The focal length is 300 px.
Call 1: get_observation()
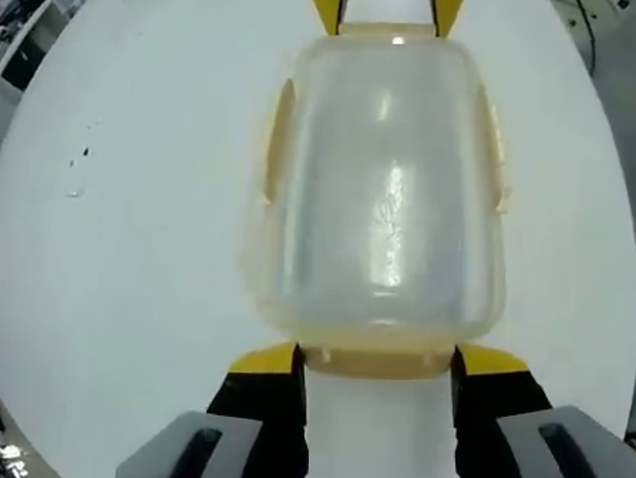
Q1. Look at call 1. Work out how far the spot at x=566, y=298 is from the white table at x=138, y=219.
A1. 35.8 cm.

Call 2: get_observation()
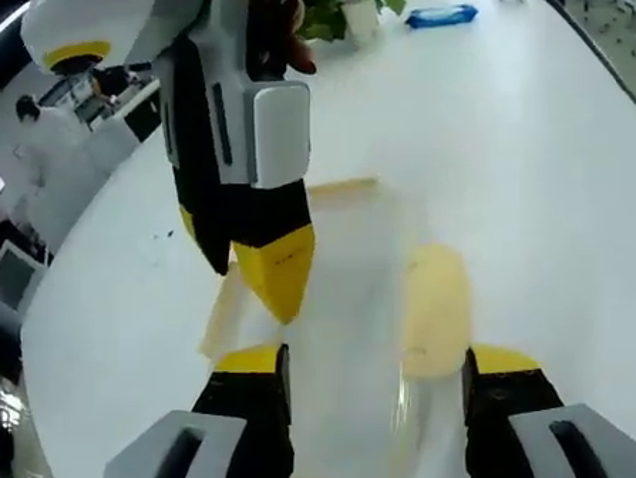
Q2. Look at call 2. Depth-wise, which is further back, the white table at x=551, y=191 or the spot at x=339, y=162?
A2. The spot at x=339, y=162.

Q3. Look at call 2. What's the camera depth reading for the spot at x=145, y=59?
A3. 9.5 cm.

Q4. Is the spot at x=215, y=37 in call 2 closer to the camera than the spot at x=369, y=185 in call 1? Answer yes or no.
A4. Yes.

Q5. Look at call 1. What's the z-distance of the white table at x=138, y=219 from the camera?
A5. 24.2 cm.

